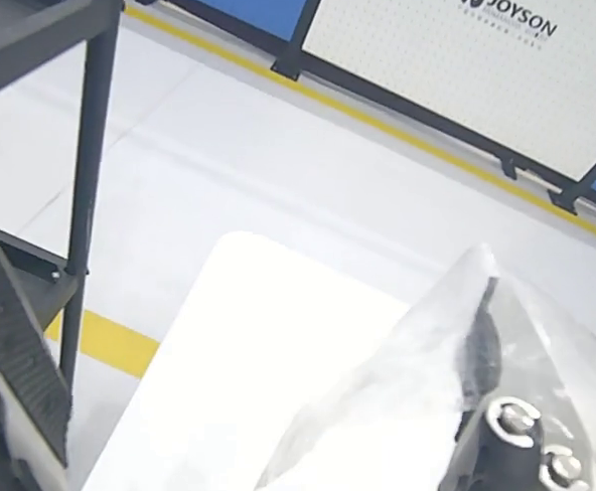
What depth does the camera see the spot at [551, 181] at?
2384 millimetres, roughly.

How far off is the spot at [486, 221] from whoever took this picture?
1975 millimetres, roughly.

Give the depth of the spot at [405, 465] relative to the camera.
308 millimetres.

I'm checking: the spot at [121, 230] further than 2000 millimetres from the camera?
No

which is deeper the spot at [118, 375] or the spot at [91, 273]
Farther: the spot at [91, 273]

What distance is the spot at [302, 169] from the camera at?
Somewhere near 1733 millimetres.

